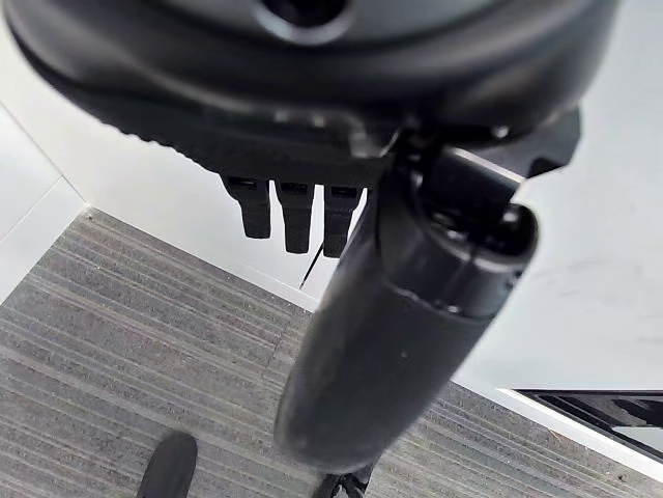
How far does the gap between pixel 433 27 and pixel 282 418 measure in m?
0.101

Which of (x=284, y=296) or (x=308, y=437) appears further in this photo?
(x=284, y=296)

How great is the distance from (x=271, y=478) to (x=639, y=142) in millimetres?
676

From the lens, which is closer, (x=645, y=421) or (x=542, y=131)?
(x=542, y=131)

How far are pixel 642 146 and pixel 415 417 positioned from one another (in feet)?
0.453

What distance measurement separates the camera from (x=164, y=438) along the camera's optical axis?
1.792 ft

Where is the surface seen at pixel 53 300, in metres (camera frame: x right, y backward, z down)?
(-0.532, -0.570, 0.075)

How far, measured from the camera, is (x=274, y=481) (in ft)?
1.861

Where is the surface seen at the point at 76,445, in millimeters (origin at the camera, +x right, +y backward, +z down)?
(-444, -511, 307)

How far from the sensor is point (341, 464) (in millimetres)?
94

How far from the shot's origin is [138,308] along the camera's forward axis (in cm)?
60.2

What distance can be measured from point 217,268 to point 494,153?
0.684 m

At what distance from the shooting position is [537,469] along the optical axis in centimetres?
70.6

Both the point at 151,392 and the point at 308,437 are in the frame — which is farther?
the point at 151,392

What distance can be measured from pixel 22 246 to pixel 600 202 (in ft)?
2.521

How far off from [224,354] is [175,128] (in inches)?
24.70

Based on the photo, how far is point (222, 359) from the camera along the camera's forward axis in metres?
0.610

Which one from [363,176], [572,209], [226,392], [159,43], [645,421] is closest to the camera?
[159,43]

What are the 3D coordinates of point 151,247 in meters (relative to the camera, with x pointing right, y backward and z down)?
(-0.398, -0.646, -0.024)

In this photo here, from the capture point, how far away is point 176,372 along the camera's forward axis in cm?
58.3

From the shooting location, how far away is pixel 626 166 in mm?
134

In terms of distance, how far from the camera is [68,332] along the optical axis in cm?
56.0

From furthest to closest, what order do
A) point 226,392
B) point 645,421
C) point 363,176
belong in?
point 226,392, point 645,421, point 363,176
